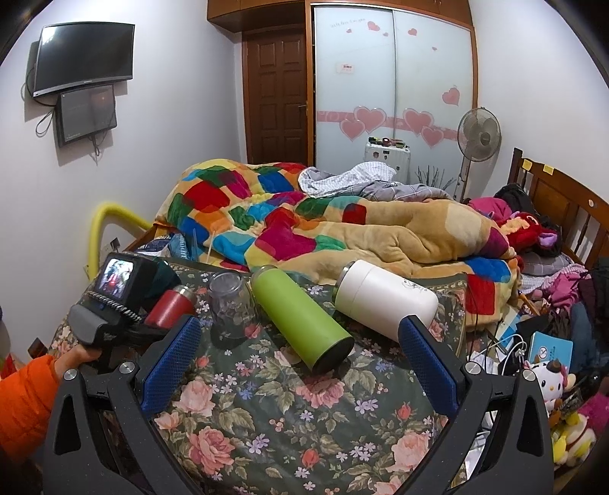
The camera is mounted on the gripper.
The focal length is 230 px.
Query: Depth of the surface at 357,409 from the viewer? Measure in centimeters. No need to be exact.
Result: 23cm.
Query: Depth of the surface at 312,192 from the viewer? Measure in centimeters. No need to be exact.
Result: 97cm.
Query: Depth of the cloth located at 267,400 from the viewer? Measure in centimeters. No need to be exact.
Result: 25cm.
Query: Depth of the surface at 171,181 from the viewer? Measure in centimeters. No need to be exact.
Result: 167cm.
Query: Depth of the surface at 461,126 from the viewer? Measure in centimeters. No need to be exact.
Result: 116cm.
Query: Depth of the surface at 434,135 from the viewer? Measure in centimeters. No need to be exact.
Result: 166cm.
